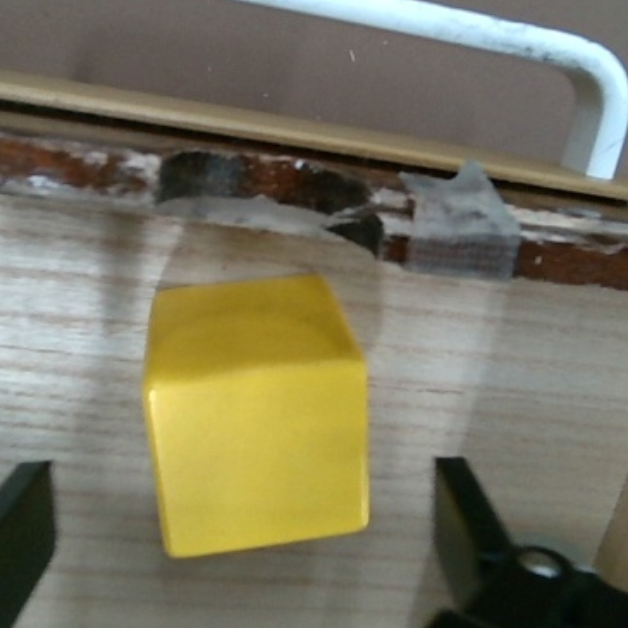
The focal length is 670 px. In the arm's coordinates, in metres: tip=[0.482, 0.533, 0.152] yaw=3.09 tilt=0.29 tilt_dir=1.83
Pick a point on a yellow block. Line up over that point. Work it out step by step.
Yellow block: pixel (257, 412)
Spot straight below the gripper: (245, 473)
Gap right in the picture ≈ 0.002 m
Gap up in the picture ≈ 0.029 m
Picture right, in the arm's axes = (cos(yaw), sin(yaw)) = (cos(3.09), sin(3.09)) = (-0.999, 0.052)
Picture up, in the arm's axes = (-sin(yaw), cos(yaw)) = (-0.052, -0.999)
Move = gap right · picture right + gap up · picture up = 0.002 · (-0.999, 0.052) + 0.029 · (-0.052, -0.999) = (-0.004, -0.029) m
Target = tip + move = (0.482, 0.533) + (-0.004, -0.029) = (0.478, 0.504) m
Distance to move = √((-0.004)² + (-0.029)²) = 0.029 m
Lined up to begin with (within 0.02 m)? 0.029 ≥ 0.02, so no
